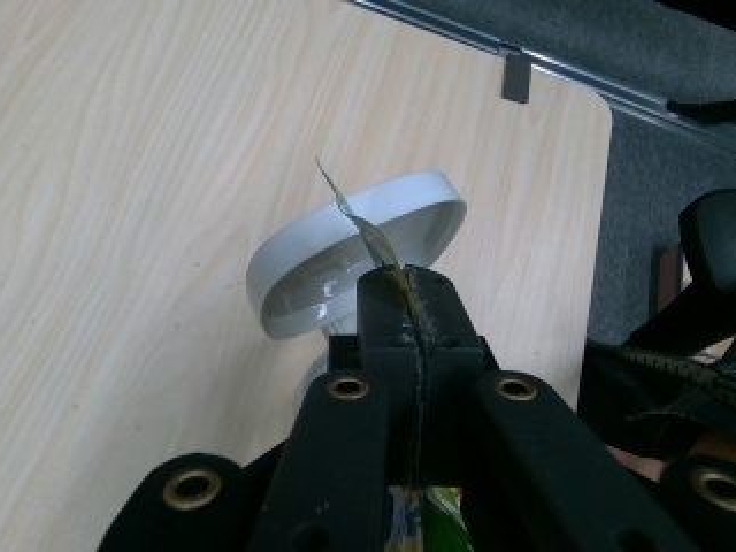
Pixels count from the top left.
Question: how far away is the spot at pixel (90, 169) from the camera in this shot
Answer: 12.5 inches

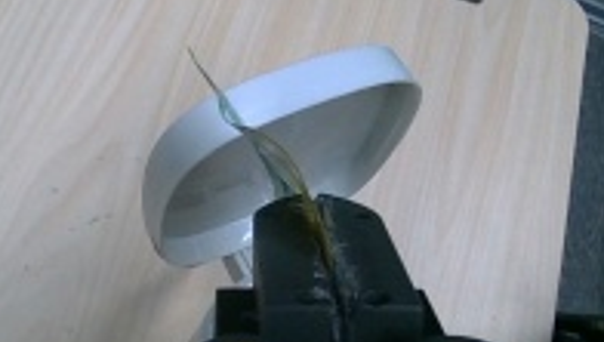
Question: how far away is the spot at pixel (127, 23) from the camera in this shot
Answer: 14.2 inches

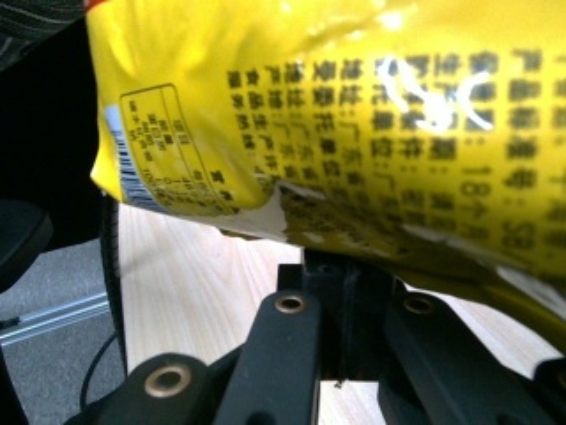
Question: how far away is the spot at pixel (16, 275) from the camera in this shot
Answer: 9.8 inches

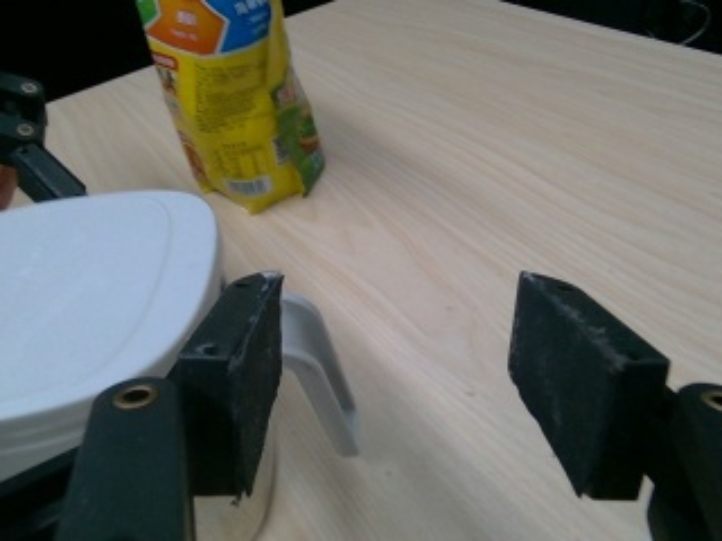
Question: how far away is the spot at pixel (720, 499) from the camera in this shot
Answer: 2.0 inches

